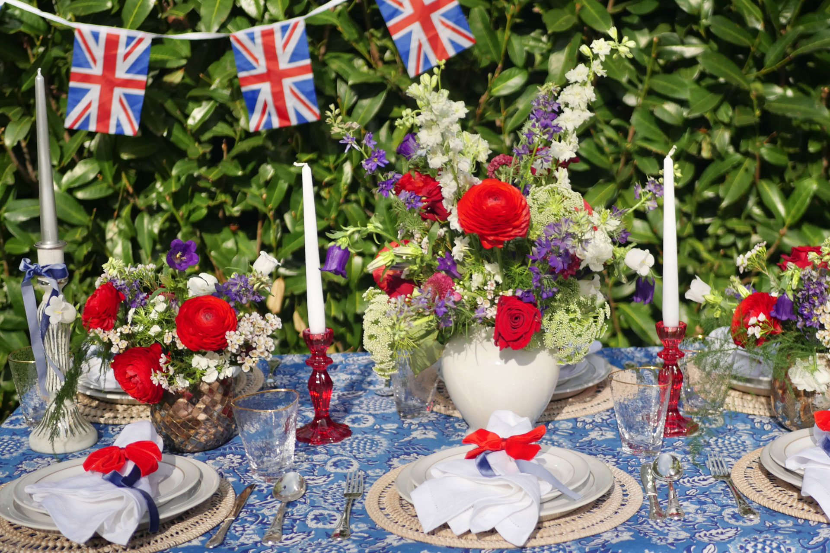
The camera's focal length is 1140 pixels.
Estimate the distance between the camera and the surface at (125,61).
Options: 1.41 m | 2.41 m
2.41 m
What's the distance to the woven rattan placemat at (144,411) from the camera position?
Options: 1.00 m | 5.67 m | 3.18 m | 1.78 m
1.78 m
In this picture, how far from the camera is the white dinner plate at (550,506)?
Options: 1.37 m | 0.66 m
1.37 m
